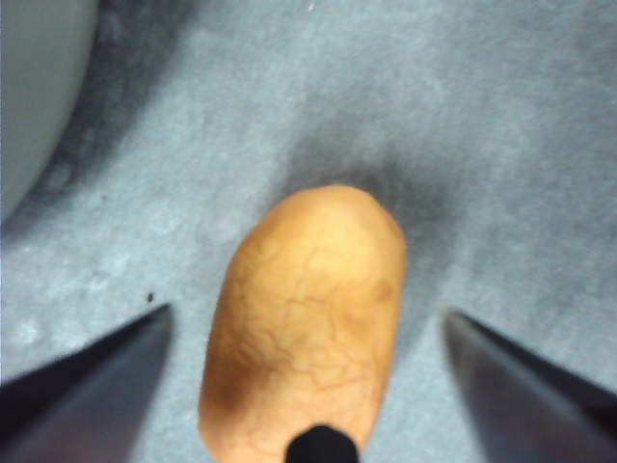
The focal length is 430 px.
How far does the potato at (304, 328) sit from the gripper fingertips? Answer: About 2.3 centimeters from the potato at (304, 328).
